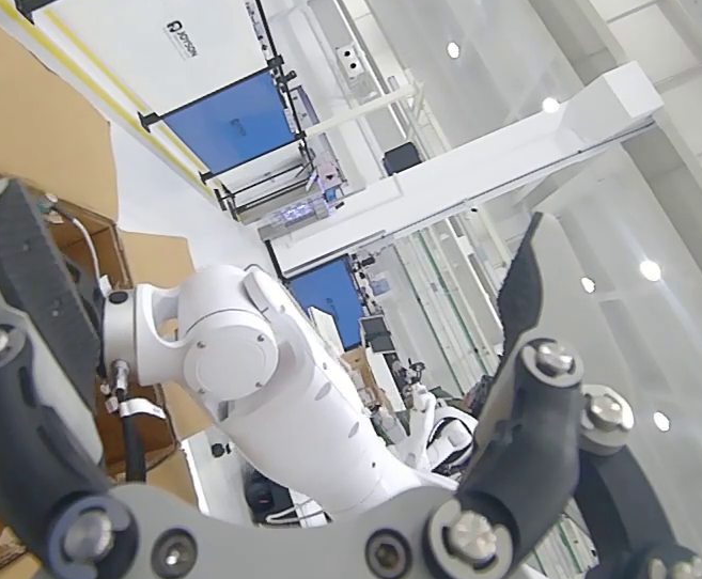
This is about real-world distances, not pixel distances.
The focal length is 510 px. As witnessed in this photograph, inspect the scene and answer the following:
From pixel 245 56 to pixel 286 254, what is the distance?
335.2 centimetres

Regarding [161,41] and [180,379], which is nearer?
[180,379]

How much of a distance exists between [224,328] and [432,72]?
8.74 metres

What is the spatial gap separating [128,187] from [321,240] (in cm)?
342.3

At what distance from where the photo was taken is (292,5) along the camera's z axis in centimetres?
747.7

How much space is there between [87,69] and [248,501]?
8.666ft

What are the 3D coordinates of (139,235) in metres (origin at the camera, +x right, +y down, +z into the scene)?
(-0.241, -0.059, 0.561)

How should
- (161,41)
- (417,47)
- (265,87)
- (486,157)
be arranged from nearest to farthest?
(161,41)
(265,87)
(486,157)
(417,47)

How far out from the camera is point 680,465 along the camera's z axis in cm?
714.4

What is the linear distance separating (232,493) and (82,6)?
8.727 feet

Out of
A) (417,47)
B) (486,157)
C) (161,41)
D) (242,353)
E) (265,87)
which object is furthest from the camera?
(417,47)

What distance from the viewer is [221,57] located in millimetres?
3059

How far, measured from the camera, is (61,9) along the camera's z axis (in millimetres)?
2230

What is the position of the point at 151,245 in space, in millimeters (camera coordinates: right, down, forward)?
(-232, -49, 577)

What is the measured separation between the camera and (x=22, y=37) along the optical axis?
210.5 cm

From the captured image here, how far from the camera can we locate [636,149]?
21.181 ft

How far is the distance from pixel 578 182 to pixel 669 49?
202.9 centimetres

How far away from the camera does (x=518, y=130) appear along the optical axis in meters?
6.17

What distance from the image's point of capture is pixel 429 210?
6.25 m

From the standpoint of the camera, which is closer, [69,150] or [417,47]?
[69,150]

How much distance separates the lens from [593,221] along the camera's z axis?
7.07 meters

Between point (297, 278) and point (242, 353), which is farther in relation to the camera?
point (297, 278)

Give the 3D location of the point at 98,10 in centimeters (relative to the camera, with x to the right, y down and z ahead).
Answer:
(-131.6, -145.2, 232.8)
